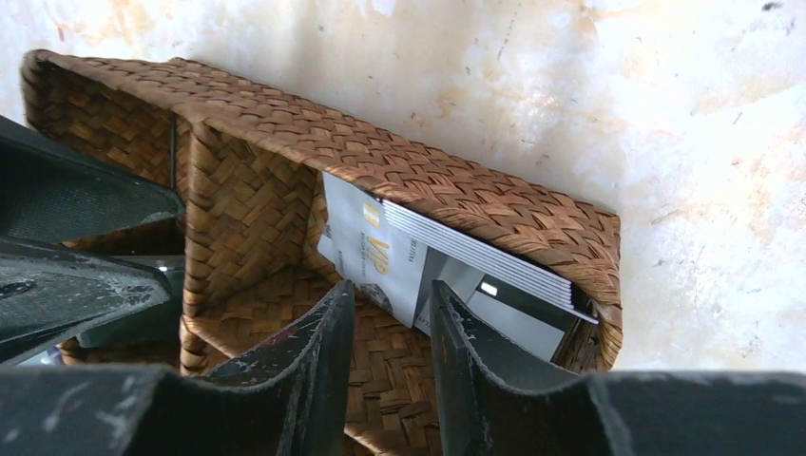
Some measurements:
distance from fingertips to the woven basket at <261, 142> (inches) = 3
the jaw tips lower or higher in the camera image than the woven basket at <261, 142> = lower
